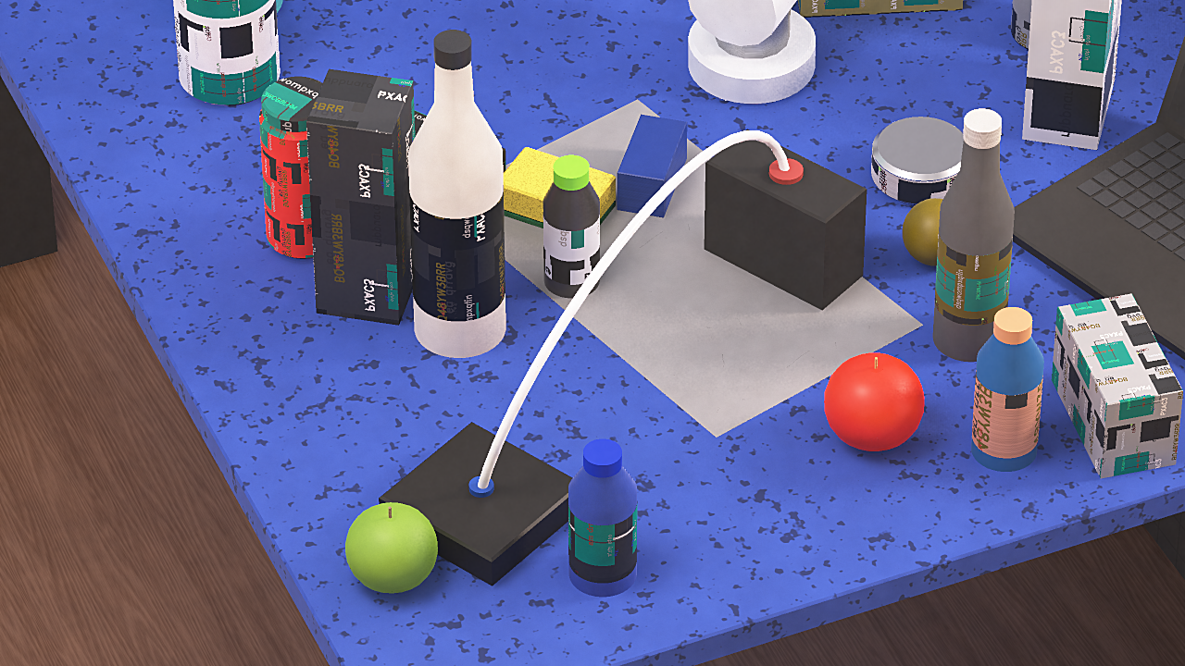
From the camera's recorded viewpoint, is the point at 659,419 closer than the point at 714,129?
Yes

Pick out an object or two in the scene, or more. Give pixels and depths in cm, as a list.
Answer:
- box [1116, 386]: 395.5 cm

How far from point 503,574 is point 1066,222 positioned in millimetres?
627

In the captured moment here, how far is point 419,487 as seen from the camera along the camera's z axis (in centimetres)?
394.3

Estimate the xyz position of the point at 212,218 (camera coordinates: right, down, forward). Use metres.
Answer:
(-0.322, -0.097, 4.237)

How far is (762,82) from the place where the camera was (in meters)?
4.330

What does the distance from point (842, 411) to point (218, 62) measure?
0.686 metres

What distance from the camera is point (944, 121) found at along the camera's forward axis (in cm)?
427.6

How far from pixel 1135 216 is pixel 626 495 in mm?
615

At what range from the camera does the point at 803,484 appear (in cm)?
398.9

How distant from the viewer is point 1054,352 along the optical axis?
4.057m

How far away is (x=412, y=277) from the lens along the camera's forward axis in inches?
161.02

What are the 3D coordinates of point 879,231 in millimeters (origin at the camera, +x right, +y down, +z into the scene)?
(243, -86, 4222)

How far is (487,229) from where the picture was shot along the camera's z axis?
4.024 meters

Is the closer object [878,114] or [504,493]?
[504,493]

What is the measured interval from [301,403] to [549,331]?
0.220 meters

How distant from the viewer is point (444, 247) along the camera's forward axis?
13.206 ft
